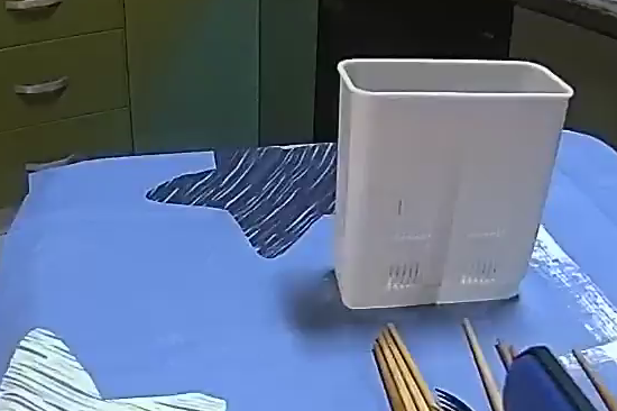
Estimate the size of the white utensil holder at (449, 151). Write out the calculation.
Actual size ≈ 16.2 cm
Opposite edges: (450, 302), (455, 59)
Apparent size = √((455 - 450)² + (302 - 59)²) = 243 px
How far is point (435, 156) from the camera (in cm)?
39.3
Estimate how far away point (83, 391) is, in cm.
38.7
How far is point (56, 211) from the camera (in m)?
0.578
